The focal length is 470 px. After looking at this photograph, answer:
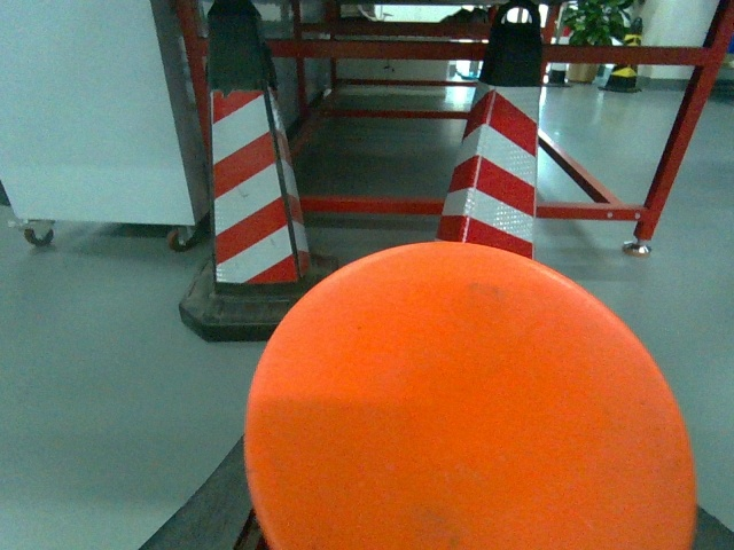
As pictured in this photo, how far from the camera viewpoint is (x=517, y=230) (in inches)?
41.21

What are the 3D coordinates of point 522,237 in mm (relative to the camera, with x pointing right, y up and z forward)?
(331, 110, 1057)

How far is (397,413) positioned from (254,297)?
3.336ft

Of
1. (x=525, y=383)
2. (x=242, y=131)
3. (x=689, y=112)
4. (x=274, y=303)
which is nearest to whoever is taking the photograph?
(x=525, y=383)

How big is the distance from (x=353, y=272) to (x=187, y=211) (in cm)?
133.9

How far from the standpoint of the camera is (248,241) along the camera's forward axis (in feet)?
3.289

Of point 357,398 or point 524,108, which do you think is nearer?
point 357,398

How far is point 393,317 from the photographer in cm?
7.9

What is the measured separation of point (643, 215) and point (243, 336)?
3.904 feet

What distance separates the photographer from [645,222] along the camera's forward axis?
139.0cm

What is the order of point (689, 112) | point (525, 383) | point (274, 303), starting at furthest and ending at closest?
point (689, 112) → point (274, 303) → point (525, 383)

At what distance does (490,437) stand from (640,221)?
61.48 inches

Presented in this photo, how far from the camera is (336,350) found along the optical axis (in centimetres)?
7.9

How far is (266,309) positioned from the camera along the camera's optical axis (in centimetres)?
103.2

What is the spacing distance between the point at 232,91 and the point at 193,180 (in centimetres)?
48.0

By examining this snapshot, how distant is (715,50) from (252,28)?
108.2 cm

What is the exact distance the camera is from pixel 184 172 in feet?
4.074

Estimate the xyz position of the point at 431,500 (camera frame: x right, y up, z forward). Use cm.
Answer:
(0.8, -3.1, 6.7)

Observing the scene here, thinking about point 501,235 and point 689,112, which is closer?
point 501,235

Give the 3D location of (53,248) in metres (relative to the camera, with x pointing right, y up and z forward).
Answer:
(-1.013, 0.118, 1.441)

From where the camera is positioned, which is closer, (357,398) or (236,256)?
(357,398)

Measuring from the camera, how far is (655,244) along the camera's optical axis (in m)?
1.511

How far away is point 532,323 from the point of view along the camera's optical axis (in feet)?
0.244
